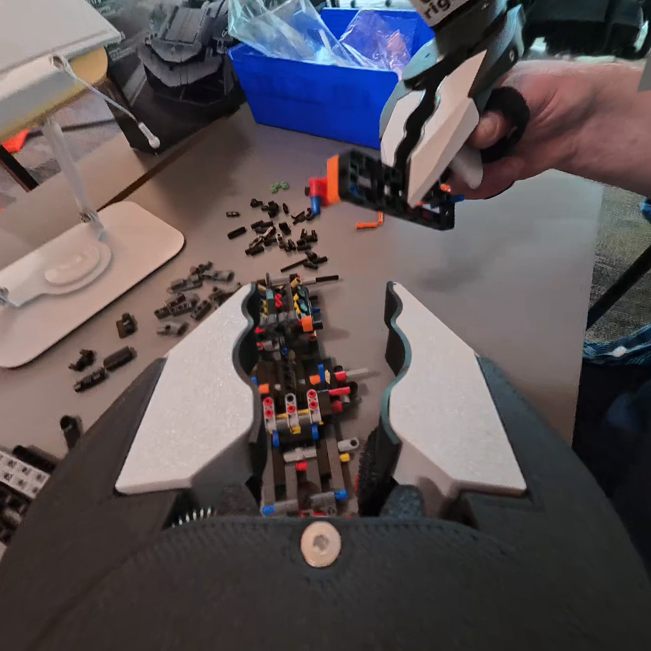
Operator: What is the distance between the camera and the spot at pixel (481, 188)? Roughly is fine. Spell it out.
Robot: Twenty-six centimetres.
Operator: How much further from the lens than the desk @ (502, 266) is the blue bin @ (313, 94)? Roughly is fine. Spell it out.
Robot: Twelve centimetres.
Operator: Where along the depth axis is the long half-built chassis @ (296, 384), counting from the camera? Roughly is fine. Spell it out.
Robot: Twenty-six centimetres.
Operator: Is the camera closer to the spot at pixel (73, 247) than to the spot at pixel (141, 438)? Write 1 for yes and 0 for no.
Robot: 0
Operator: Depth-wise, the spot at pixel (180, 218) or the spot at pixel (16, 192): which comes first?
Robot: The spot at pixel (180, 218).
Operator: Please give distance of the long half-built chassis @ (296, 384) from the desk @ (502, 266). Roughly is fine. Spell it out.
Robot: Twenty-four centimetres.
